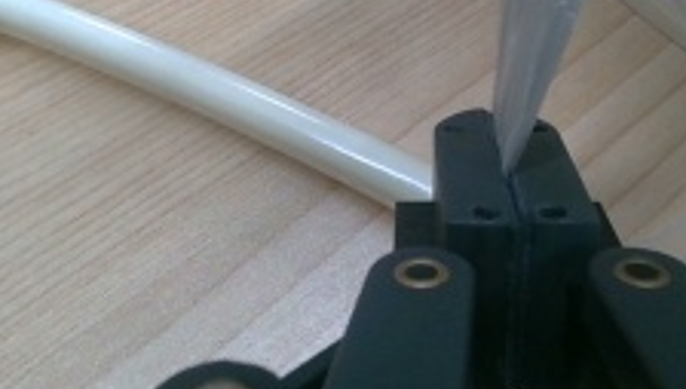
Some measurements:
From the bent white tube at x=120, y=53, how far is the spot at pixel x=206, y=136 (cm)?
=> Roughly 2.5 cm.
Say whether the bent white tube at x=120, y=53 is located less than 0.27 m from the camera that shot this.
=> yes
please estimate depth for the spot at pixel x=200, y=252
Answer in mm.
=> I'd say 139 mm.
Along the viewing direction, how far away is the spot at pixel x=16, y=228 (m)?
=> Close to 0.146 m.
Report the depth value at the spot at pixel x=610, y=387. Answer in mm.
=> I'd estimate 70 mm.
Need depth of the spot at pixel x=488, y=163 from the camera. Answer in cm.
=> That's 9.3 cm.
